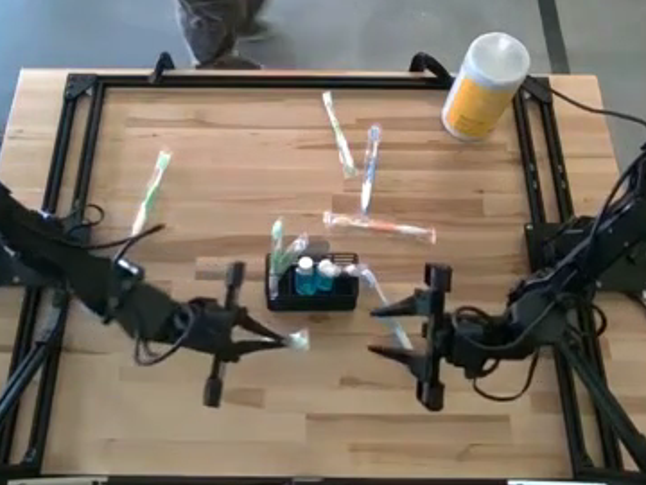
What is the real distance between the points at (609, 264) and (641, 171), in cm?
12.0
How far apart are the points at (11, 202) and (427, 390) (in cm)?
56.2
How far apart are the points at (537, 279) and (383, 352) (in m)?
0.23
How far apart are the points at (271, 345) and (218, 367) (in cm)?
7.2
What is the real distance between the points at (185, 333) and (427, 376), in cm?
30.3
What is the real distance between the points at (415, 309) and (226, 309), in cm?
24.0
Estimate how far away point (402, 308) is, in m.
0.72
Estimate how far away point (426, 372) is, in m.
0.71
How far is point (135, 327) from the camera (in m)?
0.63
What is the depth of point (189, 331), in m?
0.69
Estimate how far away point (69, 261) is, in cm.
70.1
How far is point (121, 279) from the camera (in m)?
0.72
